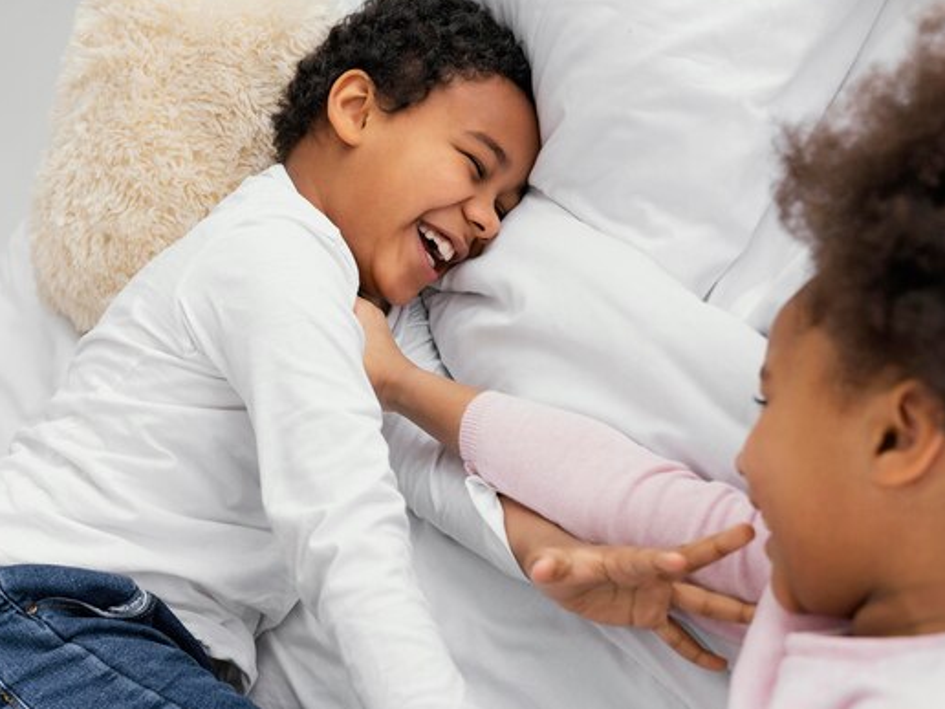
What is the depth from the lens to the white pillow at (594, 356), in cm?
107.8
